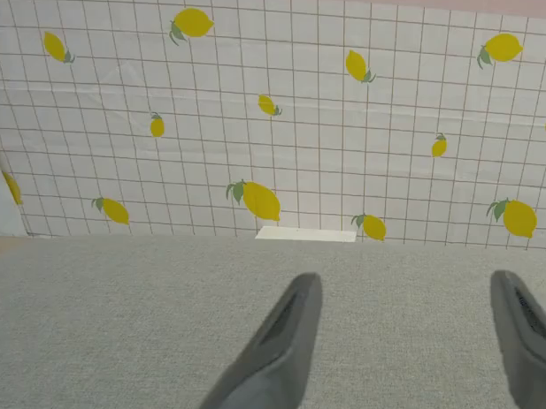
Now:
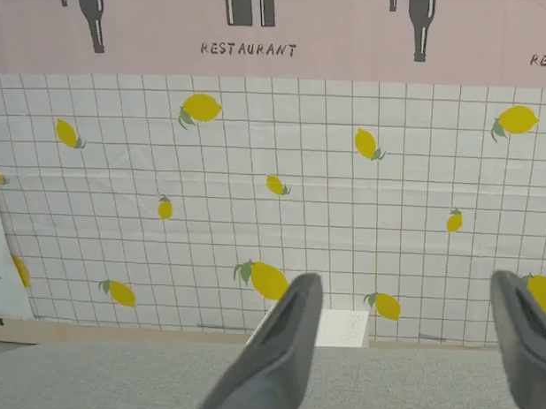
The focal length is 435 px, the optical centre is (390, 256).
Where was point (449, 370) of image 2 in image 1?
[437, 257]
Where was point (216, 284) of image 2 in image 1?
[209, 202]
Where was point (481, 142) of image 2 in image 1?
[468, 69]
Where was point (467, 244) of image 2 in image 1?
[450, 169]
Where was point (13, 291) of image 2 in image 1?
[5, 208]
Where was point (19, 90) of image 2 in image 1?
out of view
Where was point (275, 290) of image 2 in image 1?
[267, 212]
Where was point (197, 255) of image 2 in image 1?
[190, 174]
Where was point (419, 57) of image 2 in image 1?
out of view
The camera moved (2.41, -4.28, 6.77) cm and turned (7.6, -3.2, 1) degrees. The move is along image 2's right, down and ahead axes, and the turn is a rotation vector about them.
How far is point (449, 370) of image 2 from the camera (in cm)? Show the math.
In image 1: (437, 257)
Lens distortion: small
With the camera's turn undone = (437, 257) rotated by (-7.6, 3.2, -1) degrees = (463, 314)
Disparity in y = 314 - 370 = -56 px
Pixels from centre = 314 - 256 = 58 px
Depth = (focal length × move down - pixels from centre × move ahead) / disparity = (435 × (-4.28) - 58 × 6.77) / (-56) = (-1861.8 - 392.66) / (-56) = -2254.46 / (-56) = 40.3 cm
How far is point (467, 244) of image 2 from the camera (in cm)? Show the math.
In image 1: (450, 169)
Lens distortion: small
With the camera's turn undone = (450, 169) rotated by (-7.6, 3.2, -1) degrees = (473, 226)
Disparity in y = 226 - 244 = -18 px
Pixels from centre = 226 - 256 = -30 px
Depth = (focal length × move down - pixels from centre × move ahead) / disparity = (435 × (-4.28) - (-30) × 6.77) / (-18) = (-1861.8 - (-203.1)) / (-18) = -1658.7 / (-18) = 92.2 cm
